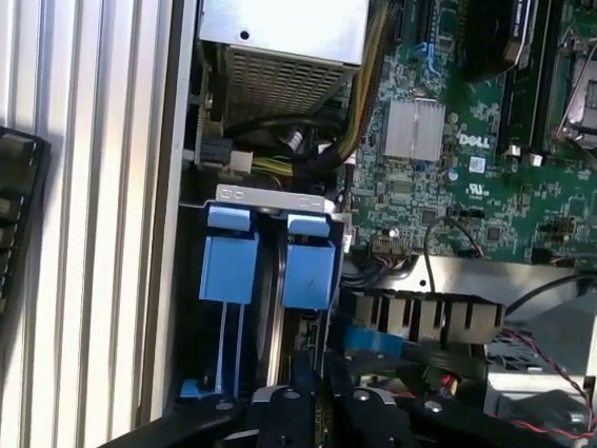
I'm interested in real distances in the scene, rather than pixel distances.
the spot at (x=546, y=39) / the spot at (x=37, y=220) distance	0.412 m
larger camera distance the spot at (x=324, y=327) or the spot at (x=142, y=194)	the spot at (x=142, y=194)
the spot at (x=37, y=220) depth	0.296 m
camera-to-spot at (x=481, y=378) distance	0.253 m
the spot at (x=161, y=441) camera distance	0.084 m
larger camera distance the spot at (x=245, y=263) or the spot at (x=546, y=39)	the spot at (x=546, y=39)
